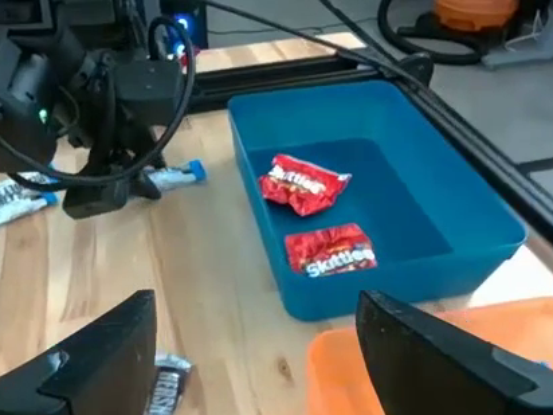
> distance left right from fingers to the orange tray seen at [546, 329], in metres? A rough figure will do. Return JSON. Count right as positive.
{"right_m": 0.20}
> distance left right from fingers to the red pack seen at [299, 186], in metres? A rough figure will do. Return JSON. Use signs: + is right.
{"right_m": 0.06}
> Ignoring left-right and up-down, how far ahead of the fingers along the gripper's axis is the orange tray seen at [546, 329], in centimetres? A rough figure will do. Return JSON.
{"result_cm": 15}
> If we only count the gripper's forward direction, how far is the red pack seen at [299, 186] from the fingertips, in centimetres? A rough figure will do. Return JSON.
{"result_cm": 33}
